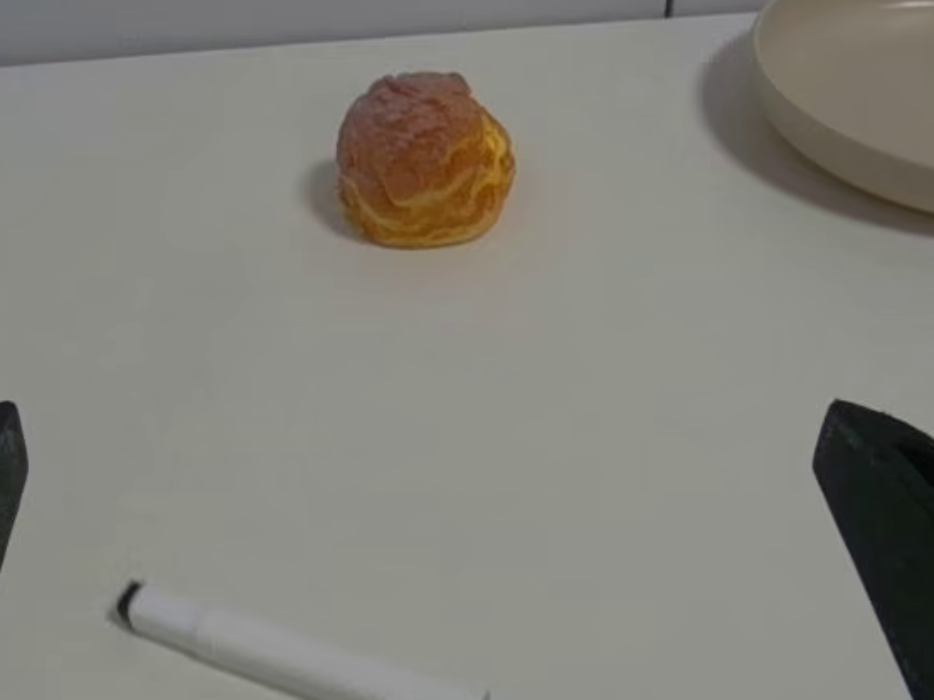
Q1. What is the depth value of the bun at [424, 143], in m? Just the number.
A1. 0.427

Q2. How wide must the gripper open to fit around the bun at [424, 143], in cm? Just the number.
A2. 7.2

